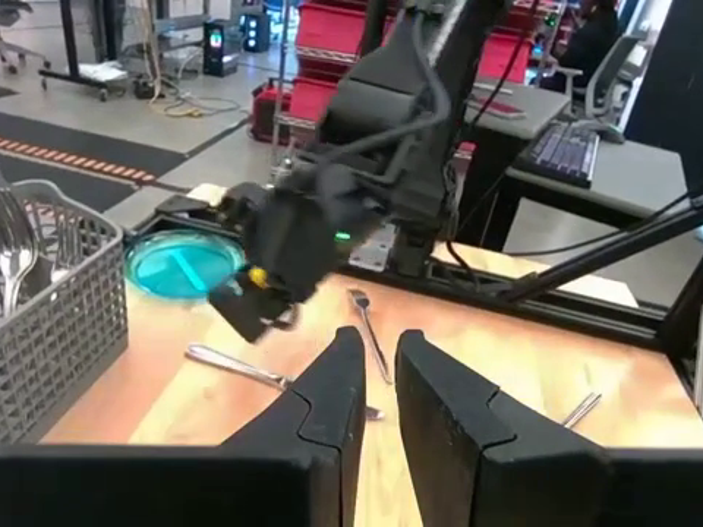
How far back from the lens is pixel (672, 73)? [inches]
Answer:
~137.6 inches
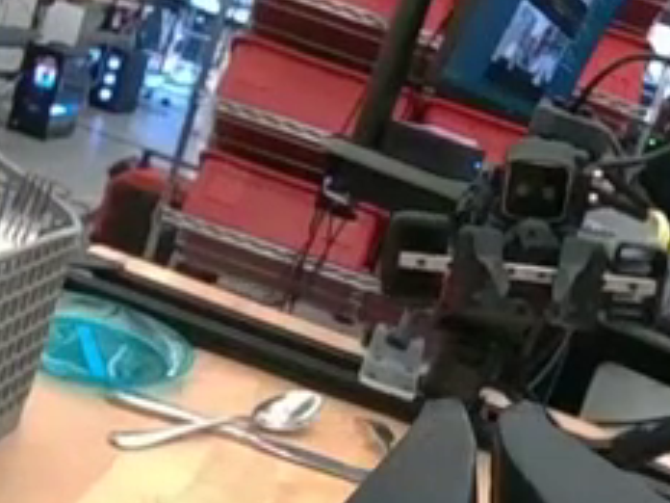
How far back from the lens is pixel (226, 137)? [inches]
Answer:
~106.8 inches
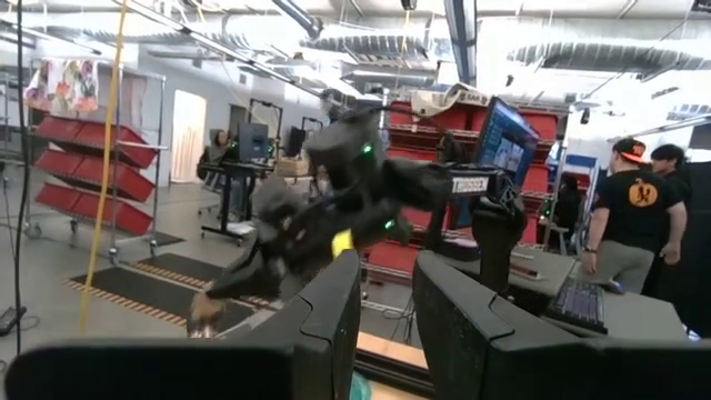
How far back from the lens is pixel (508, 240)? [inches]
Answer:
~23.0 inches
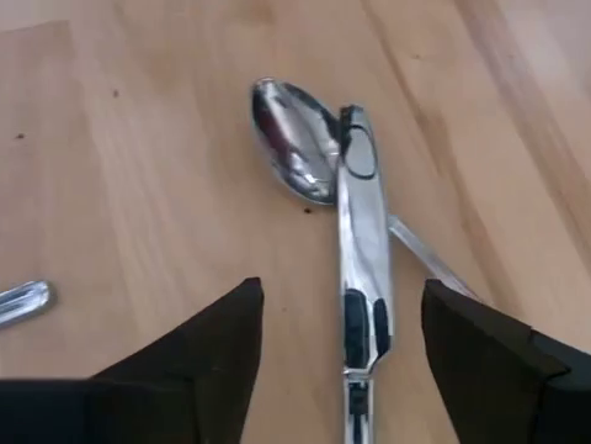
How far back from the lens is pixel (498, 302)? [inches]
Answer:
~6.5 inches
